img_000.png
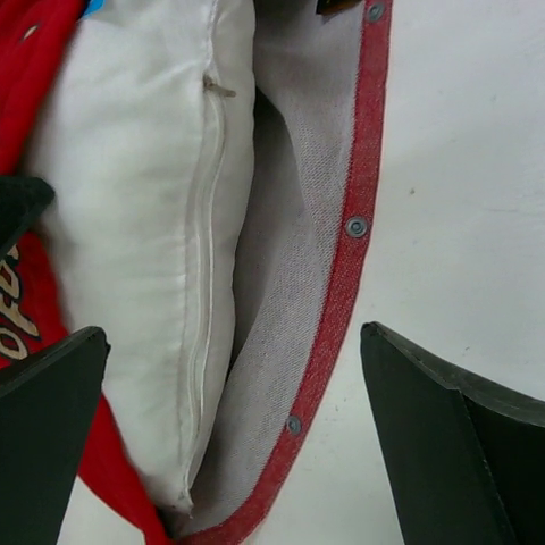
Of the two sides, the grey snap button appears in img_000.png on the right.
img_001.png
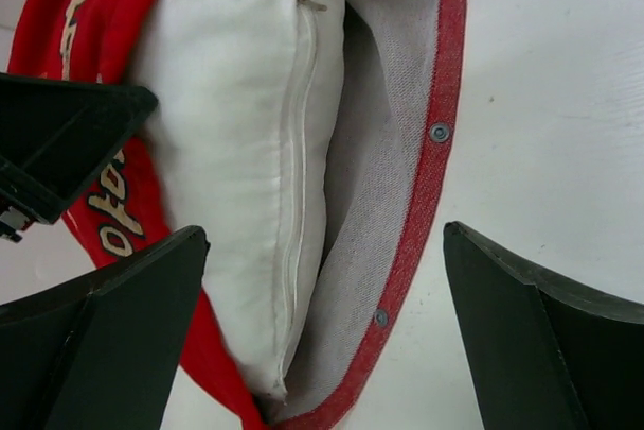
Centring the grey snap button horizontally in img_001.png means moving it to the left.
